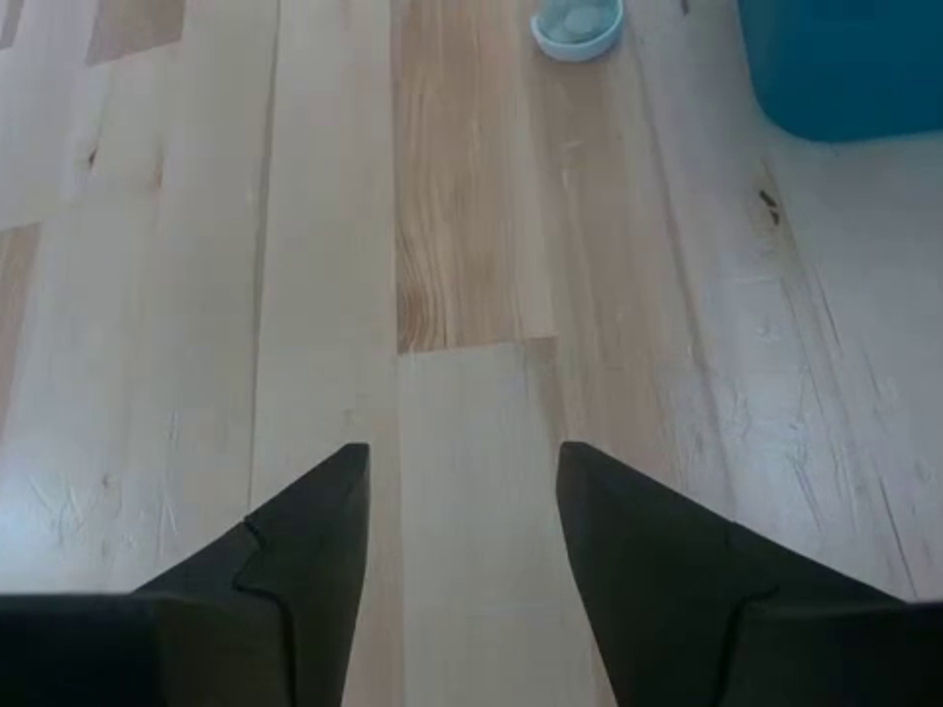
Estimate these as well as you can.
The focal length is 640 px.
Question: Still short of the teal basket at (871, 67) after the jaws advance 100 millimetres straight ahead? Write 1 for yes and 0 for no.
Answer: 0

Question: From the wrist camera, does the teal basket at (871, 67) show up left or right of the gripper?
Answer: Right

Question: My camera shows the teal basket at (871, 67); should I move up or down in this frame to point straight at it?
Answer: Up

